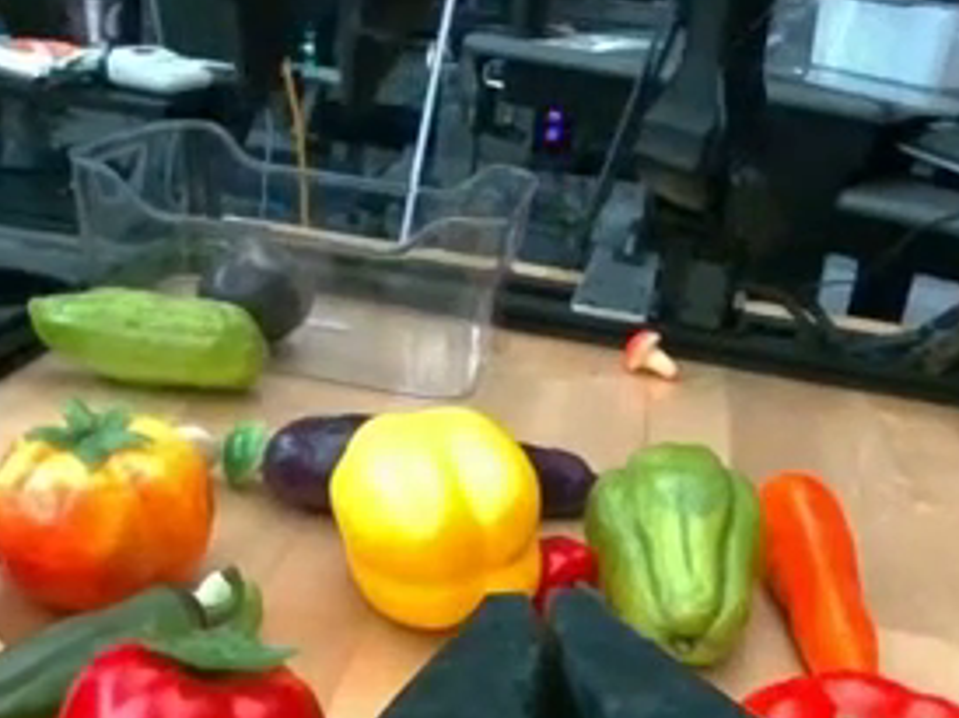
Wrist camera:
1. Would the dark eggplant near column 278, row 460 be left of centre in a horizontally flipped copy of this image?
no
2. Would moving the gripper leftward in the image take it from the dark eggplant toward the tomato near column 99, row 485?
yes
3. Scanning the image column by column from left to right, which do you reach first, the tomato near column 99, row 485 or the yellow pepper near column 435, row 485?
the tomato
